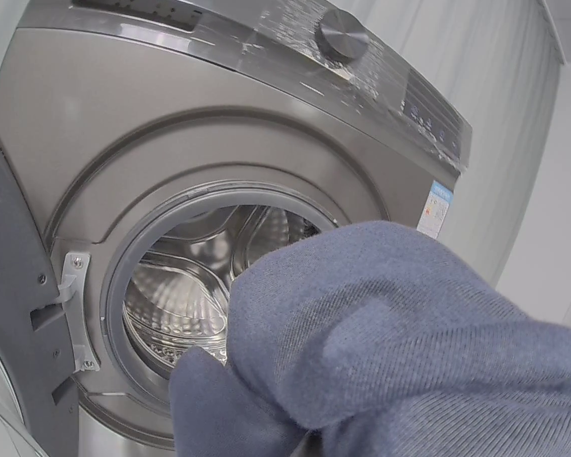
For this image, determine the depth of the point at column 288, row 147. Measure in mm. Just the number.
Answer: 274
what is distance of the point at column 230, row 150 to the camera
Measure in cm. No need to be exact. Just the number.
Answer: 26
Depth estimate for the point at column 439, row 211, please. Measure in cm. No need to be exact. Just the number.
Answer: 38
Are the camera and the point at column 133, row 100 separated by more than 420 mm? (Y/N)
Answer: N.
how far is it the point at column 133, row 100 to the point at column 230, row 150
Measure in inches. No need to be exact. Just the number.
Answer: 4
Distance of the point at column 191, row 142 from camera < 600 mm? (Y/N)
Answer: Y.
